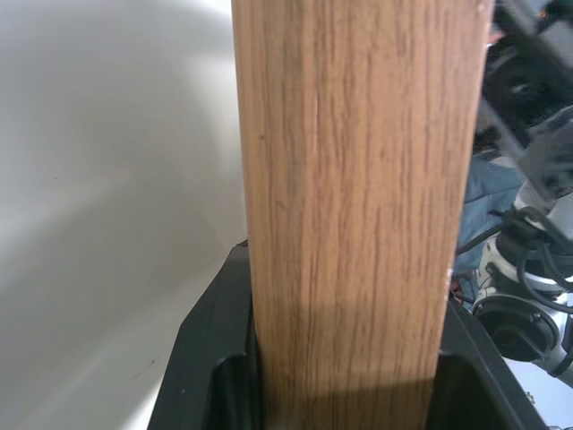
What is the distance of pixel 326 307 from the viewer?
5.3 cm

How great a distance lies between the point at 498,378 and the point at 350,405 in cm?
2.4

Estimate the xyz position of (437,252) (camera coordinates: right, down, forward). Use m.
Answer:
(0.023, 0.005, 0.053)

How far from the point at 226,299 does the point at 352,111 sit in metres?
0.040

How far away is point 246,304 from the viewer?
0.065m

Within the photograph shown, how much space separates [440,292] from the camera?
0.176 ft

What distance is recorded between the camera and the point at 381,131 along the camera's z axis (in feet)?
0.161

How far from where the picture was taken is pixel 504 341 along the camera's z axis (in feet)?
0.907

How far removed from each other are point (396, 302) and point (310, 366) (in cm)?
1.7

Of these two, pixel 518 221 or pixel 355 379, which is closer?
pixel 355 379

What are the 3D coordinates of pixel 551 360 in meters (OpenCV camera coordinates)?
(0.209, 0.114, 0.275)

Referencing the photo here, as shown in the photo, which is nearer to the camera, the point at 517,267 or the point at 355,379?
the point at 355,379

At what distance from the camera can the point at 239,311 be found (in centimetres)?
6.3

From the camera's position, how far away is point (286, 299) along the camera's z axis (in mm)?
54

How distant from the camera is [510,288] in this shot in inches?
10.86

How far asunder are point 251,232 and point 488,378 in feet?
0.144

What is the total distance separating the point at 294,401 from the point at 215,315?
0.020 meters

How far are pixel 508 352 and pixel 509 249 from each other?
0.279ft

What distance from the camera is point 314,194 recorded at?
5.0cm

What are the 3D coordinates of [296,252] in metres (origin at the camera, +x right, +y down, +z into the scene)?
(0.001, 0.005, 0.052)

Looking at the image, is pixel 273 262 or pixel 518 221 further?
pixel 518 221
